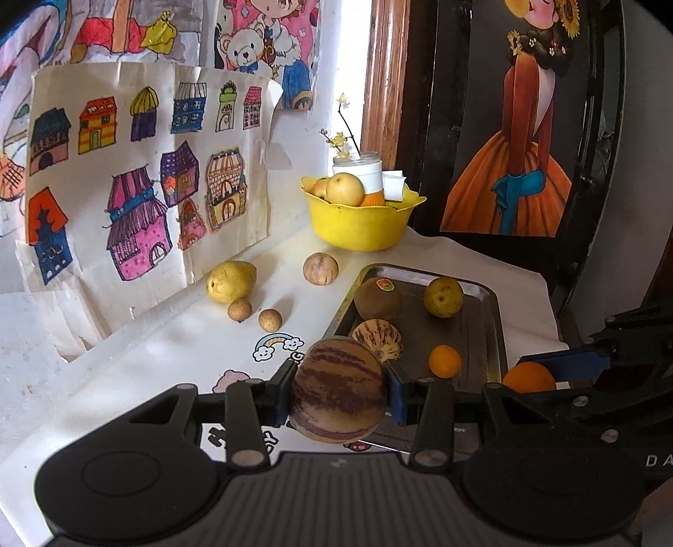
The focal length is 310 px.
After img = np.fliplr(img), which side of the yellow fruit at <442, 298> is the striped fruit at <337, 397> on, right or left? right
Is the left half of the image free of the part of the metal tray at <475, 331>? yes
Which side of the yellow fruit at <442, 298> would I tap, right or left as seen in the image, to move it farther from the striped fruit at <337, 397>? left
